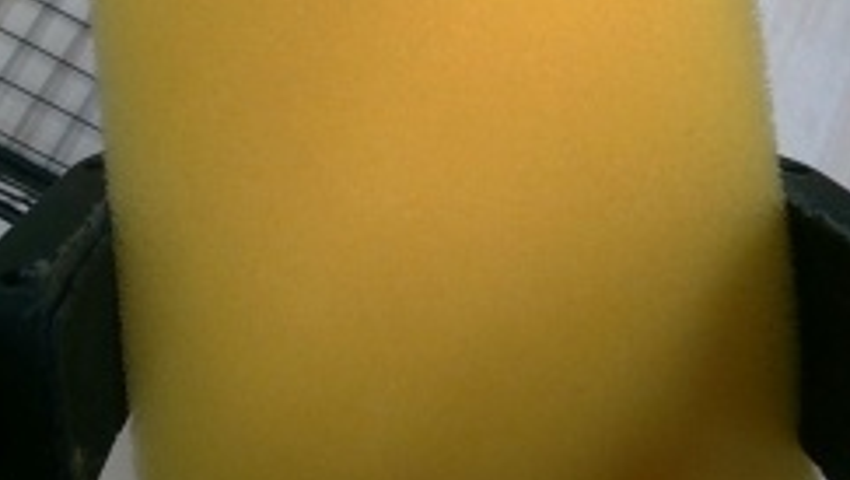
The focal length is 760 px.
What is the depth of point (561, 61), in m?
0.072
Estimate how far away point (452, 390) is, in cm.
7.3
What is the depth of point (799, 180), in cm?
8.4
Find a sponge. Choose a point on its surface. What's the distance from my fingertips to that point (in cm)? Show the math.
Where the fingertips would meet: pixel (432, 187), depth: about 11.4 cm
Sponge: pixel (442, 141), depth: about 7.2 cm
Forward = object depth - fingertip depth = 7.2 - 11.4 = -4.2 cm
Right of the fingertips: about -0.2 cm
Down from the fingertips: about -0.7 cm
Total distance = sqrt(forward^2 + right^2 + down^2) = sqrt((-4.2)^2 + (-0.2)^2 + (-0.7)^2) = 4.3 cm
